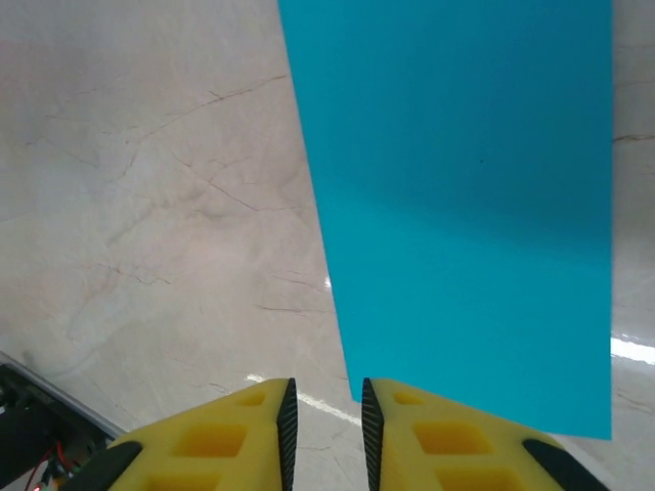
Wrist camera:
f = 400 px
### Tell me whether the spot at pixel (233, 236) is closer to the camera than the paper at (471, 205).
no

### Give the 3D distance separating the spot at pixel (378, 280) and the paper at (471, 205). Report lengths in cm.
roughly 4.7 centimetres

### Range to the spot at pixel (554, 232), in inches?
roughly 4.8 inches

